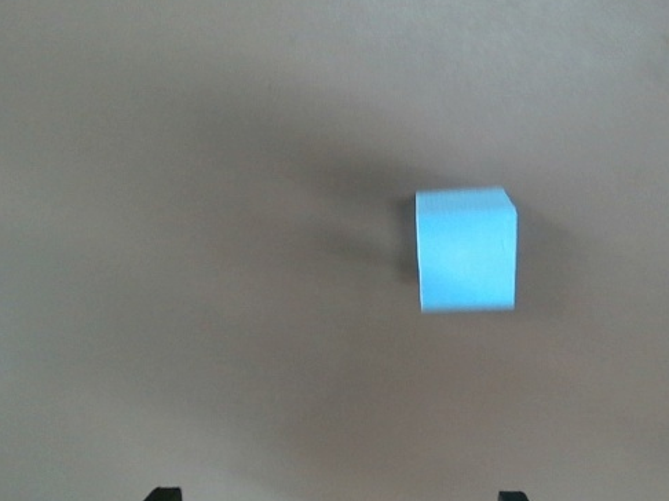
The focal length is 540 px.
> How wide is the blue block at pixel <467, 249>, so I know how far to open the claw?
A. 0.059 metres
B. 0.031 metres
A. 0.059 metres
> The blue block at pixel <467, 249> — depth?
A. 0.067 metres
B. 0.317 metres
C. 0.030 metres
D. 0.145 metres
B. 0.317 metres
